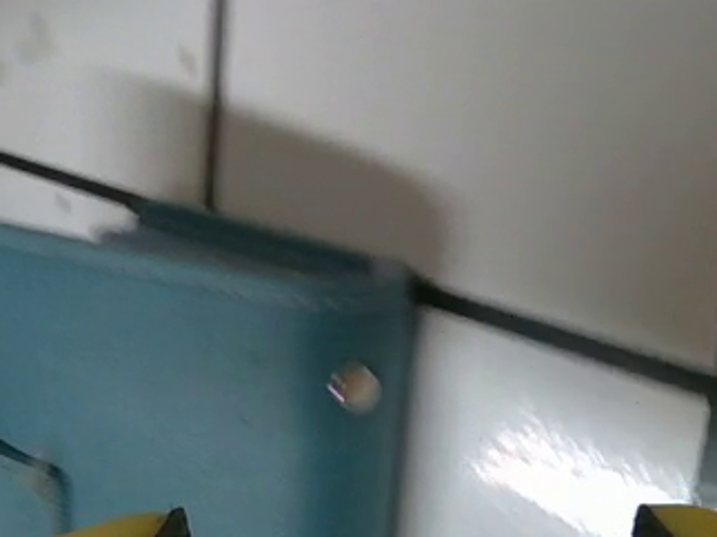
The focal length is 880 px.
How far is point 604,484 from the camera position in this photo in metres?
0.121

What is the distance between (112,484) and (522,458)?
6.9 centimetres

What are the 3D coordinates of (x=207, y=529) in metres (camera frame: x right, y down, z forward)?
(-0.024, 0.042, 0.144)

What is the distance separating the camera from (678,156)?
0.108m

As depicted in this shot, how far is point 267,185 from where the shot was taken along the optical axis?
0.517ft

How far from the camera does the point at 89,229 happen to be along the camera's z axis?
19.8cm

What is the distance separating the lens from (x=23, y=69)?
0.207 meters

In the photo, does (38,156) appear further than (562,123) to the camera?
Yes

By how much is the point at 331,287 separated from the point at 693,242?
0.165 feet

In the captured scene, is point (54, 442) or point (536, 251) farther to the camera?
point (54, 442)

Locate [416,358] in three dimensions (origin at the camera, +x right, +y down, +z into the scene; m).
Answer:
(0.009, 0.014, 0.140)

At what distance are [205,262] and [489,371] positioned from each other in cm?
4.6

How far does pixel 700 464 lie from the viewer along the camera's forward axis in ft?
0.366

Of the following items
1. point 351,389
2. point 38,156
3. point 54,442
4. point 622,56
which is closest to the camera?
point 622,56

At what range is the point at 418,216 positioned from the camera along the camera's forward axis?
0.446 feet

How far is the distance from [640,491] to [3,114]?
0.173 meters

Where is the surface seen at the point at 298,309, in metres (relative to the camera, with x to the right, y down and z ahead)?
(-0.009, 0.006, 0.127)

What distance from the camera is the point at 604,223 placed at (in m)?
0.116

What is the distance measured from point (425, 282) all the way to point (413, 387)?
17 millimetres

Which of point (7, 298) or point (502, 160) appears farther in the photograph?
point (7, 298)

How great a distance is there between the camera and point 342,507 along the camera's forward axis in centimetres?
13.5

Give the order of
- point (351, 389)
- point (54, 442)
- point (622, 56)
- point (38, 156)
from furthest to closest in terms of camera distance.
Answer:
point (38, 156)
point (54, 442)
point (351, 389)
point (622, 56)
